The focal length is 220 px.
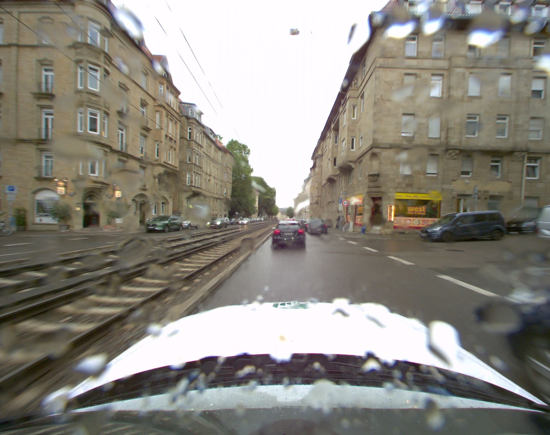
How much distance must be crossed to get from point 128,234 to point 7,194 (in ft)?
33.1

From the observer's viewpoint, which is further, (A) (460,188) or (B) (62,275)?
(A) (460,188)

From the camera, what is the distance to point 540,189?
16949mm

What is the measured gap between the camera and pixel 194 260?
8.37 m

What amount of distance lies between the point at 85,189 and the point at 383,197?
80.9ft

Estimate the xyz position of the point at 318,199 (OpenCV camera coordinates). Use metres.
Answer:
(10.00, -3.91, 49.82)

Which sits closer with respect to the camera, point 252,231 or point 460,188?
point 460,188

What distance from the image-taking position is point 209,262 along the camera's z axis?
822 cm

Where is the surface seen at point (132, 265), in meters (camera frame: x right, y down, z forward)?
(-4.18, 1.39, 6.85)

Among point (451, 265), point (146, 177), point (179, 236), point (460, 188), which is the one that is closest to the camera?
point (451, 265)

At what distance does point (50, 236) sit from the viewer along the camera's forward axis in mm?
16873

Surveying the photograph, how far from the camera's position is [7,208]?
65.2 ft

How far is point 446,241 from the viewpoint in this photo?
12692mm

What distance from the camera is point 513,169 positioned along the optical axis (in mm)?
17006

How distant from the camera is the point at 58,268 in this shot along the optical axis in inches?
271

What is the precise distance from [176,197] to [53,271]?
98.2 feet

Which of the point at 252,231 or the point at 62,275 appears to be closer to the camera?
the point at 62,275

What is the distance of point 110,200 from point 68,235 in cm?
467

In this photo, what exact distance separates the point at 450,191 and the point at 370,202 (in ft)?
20.5

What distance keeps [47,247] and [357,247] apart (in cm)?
1493

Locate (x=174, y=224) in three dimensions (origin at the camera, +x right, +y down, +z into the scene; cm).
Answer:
(-1001, 74, 2306)

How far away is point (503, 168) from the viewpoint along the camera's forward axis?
56.5 ft

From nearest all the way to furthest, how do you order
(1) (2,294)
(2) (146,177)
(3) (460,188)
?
(1) (2,294) → (3) (460,188) → (2) (146,177)
